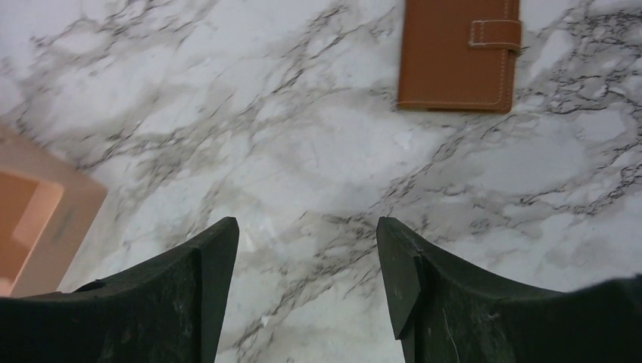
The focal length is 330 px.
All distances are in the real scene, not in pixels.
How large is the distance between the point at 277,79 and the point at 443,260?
213 mm

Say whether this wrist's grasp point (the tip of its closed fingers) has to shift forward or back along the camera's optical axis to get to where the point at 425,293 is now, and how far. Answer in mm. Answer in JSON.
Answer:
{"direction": "back", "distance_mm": 64}

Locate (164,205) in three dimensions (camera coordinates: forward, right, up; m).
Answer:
(0.271, -0.132, -0.018)

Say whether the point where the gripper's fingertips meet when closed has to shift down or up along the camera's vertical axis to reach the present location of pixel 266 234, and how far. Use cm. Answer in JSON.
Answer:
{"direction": "down", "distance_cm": 2.2}

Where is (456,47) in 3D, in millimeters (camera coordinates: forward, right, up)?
(230, 94, 96)

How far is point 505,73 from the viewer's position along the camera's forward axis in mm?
223

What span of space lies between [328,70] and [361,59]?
0.027 m

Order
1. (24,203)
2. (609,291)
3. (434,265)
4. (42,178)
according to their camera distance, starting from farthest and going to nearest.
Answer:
(24,203), (42,178), (434,265), (609,291)

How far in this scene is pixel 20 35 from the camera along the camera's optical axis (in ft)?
0.965

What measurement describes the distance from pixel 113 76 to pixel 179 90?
6.4cm

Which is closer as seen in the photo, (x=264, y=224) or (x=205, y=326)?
(x=205, y=326)

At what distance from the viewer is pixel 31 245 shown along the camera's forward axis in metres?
0.278

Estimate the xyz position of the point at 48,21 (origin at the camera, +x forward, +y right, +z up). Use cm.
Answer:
(29.1, -24.7, 14.6)

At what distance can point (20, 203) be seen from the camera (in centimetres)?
27.5

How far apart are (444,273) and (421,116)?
0.187m

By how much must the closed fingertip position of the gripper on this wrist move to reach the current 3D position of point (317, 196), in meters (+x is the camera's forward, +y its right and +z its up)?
(0.107, 0.002, 0.009)

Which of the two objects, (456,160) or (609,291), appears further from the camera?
(456,160)

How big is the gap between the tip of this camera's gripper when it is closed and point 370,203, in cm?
11.0

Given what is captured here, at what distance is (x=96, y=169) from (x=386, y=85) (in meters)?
0.254

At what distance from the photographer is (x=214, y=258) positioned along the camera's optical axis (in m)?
0.113

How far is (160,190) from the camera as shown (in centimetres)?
27.2

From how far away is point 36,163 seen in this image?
9.93 inches

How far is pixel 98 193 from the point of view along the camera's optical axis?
26.9 cm

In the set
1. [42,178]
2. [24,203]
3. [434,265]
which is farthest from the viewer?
[24,203]

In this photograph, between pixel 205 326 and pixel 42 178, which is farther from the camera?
pixel 42 178

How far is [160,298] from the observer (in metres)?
0.075

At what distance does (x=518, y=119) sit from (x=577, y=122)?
41mm
